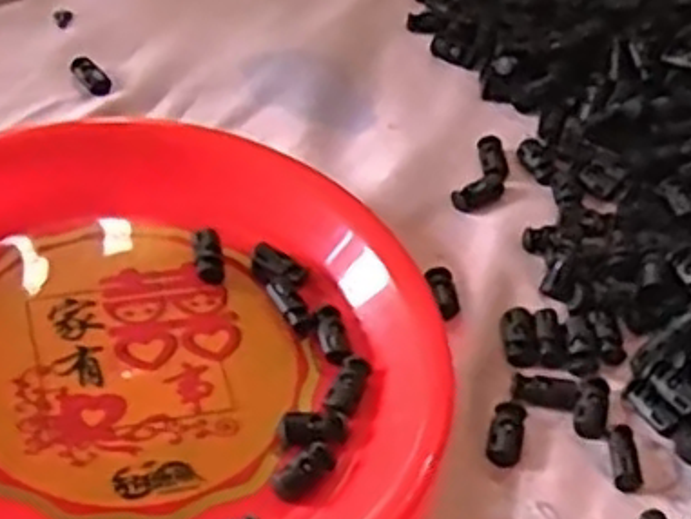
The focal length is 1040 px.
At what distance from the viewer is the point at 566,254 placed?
0.49m

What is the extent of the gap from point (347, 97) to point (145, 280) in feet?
0.59

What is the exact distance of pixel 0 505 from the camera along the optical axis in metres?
0.38

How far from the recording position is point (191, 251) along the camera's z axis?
47.2cm

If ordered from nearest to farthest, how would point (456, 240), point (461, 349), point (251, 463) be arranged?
point (251, 463) → point (461, 349) → point (456, 240)

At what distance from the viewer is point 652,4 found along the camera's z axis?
59.3 centimetres

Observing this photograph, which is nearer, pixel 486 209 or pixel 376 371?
pixel 376 371

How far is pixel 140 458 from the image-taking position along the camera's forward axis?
0.40 meters

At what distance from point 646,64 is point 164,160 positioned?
10.50 inches

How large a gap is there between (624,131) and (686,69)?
45 millimetres

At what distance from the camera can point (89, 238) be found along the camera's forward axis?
0.47 meters

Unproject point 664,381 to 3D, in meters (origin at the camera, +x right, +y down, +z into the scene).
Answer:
(0.133, 0.051, 0.438)

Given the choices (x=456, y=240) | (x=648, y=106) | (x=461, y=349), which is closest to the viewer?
(x=461, y=349)

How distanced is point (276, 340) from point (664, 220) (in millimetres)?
202

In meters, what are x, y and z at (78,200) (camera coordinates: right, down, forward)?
(-0.121, -0.027, 0.473)

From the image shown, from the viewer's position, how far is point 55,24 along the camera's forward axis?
2.001ft

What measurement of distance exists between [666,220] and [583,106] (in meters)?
0.09

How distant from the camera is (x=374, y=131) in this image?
563 mm

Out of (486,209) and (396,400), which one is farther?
(486,209)

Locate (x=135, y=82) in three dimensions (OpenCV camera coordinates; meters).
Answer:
(-0.117, -0.098, 0.584)

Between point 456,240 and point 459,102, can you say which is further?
point 459,102

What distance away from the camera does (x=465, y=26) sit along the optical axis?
61.6cm

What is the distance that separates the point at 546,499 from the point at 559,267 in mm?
120
